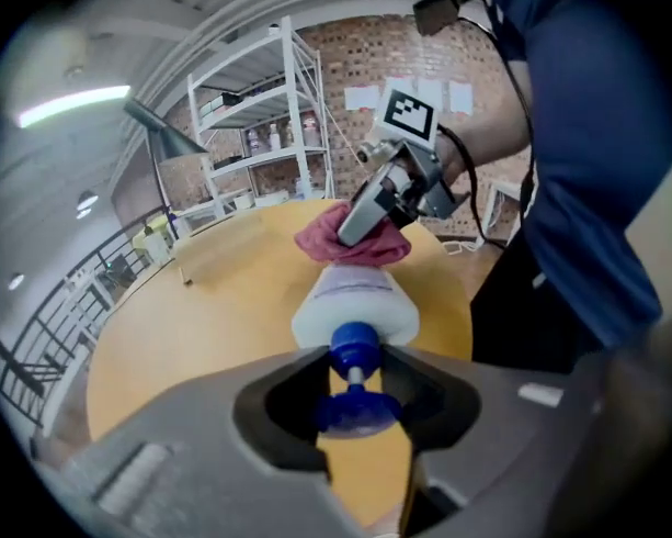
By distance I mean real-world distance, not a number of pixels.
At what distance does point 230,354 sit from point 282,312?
0.09m

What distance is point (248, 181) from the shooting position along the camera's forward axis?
1691 millimetres

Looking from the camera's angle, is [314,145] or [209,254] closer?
[209,254]

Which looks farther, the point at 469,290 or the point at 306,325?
the point at 469,290

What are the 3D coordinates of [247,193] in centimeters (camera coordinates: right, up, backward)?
(-80.7, 67.0, -133.0)

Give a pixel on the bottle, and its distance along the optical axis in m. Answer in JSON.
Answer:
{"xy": [353, 302], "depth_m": 0.120}

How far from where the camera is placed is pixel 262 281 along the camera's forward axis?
28.3 centimetres

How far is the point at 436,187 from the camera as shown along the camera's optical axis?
0.15 meters

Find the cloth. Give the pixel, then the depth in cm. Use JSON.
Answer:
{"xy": [385, 247], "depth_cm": 17.0}

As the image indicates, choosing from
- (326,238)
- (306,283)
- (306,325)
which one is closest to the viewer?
(306,325)

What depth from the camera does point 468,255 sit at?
1408 millimetres

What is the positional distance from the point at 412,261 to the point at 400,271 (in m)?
0.04

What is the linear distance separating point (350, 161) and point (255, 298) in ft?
4.95

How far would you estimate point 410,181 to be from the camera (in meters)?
0.15

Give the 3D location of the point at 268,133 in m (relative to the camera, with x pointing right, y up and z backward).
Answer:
(-0.689, 1.317, -1.296)

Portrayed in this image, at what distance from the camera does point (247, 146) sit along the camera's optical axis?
56.03 inches

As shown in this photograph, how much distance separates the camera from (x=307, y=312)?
128 millimetres

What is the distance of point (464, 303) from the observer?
181 millimetres

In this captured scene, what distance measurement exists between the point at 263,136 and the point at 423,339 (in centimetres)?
199.1
